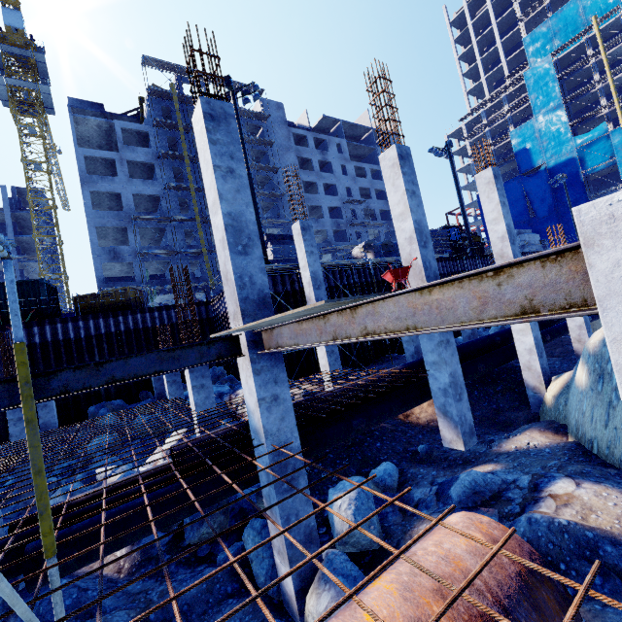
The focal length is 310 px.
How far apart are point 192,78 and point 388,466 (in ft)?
30.9

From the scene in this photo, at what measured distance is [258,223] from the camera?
17.2 meters

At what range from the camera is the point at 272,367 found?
527 centimetres

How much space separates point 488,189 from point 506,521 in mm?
10235

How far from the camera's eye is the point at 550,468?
638cm

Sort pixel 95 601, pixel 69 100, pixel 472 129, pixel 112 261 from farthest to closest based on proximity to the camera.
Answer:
pixel 472 129 > pixel 69 100 > pixel 112 261 > pixel 95 601

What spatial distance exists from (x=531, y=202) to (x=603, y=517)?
211 ft

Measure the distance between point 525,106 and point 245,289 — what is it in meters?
72.9

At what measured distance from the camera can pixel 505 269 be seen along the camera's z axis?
6.60 ft

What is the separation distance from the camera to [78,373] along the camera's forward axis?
4086mm

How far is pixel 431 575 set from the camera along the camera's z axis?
2000mm

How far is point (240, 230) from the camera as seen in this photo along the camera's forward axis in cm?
536

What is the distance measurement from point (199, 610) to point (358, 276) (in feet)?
55.4

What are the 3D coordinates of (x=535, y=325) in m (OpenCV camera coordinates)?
(7.74, 0.49, 10.75)

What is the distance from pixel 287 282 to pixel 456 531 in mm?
14900

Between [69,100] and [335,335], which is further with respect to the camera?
[69,100]

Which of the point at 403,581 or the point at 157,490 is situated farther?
the point at 157,490

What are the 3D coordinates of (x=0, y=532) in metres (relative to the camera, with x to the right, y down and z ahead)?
(-6.93, 4.93, 6.94)

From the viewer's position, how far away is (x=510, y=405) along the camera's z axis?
12.0 metres

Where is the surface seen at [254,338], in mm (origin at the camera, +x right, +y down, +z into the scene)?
(-947, 461, 5180)

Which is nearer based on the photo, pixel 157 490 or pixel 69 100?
pixel 157 490

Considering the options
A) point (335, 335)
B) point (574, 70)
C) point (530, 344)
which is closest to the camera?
point (335, 335)

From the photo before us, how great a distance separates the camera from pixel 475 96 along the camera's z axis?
68750 mm
